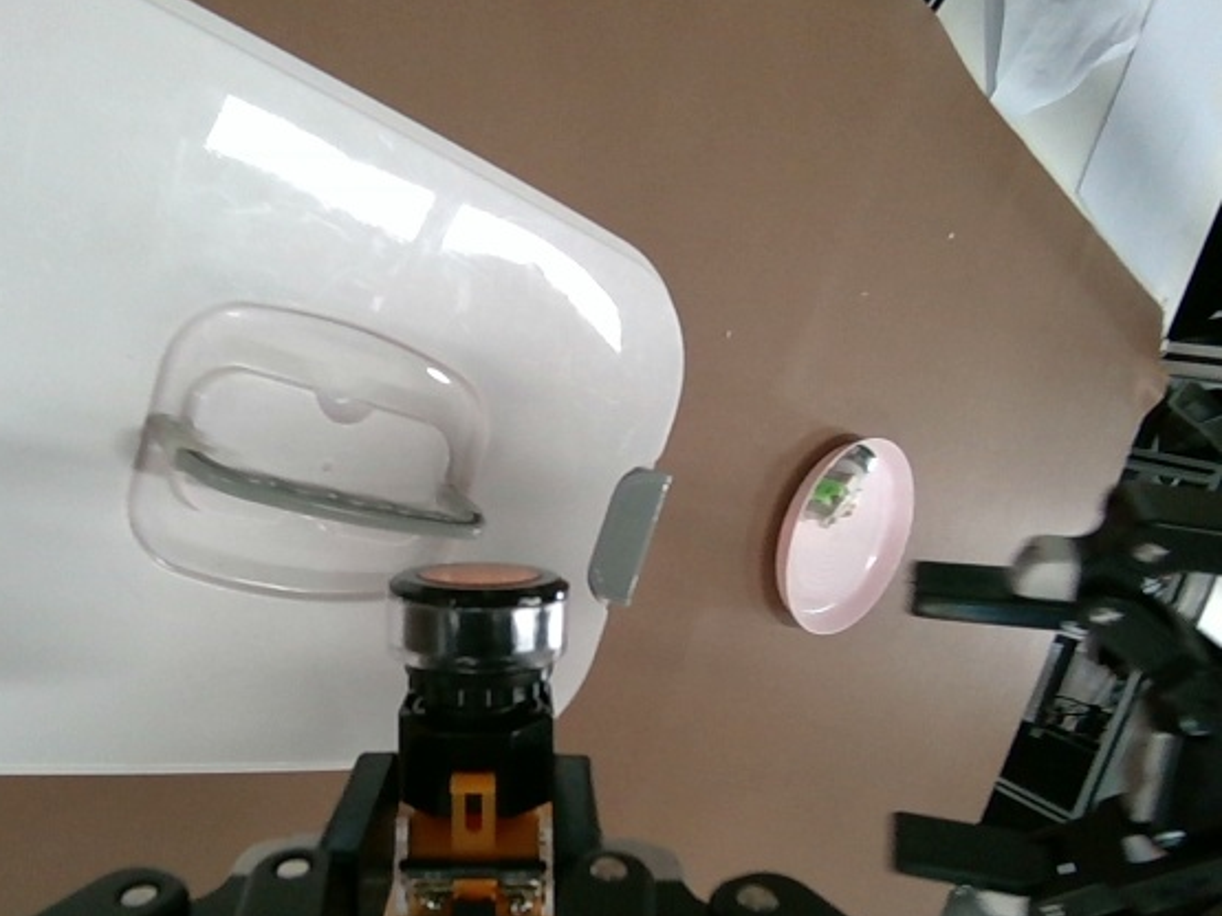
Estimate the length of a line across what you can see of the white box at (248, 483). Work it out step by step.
Physical span ≈ 24.2 cm
Edges: (248, 36), (248, 769)
Apparent span = 769 − 36 = 733 px
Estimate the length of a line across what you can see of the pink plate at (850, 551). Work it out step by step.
Physical span ≈ 18.2 cm
Edges: (806, 631), (883, 438)
Apparent span = √((883 − 806)² + (631 − 438)²) = 208 px
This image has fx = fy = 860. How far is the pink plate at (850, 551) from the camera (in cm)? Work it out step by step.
Distance = focal length × physical span ÷ apparent span = 860 × 18.2 ÷ 208 = 75.2 cm
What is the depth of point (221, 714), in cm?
29.9
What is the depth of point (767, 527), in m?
0.706
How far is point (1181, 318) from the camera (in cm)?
116.0
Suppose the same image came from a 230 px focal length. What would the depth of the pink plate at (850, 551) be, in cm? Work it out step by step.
Distance = focal length × physical span ÷ apparent span = 230 × 18.2 ÷ 208 = 20.1 cm
